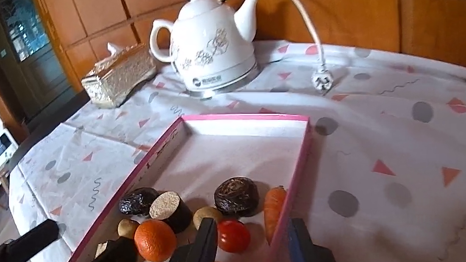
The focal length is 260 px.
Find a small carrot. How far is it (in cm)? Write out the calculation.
Position in the image: (275, 196)
Edges: (265, 231), (278, 186)
Size in pixels = √((278 − 265)² + (231 − 186)²) = 47 px
Physical size ≈ 4.2 cm
Distance from the camera = focal length × physical size / size in pixels = 260 × 4.2 / 47 = 23.2 cm
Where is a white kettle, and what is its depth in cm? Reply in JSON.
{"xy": [211, 55], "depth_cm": 41.3}
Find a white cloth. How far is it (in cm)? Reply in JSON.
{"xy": [451, 179], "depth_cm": 21.9}
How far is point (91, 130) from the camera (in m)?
0.507
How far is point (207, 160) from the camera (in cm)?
32.0
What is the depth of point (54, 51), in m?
2.033
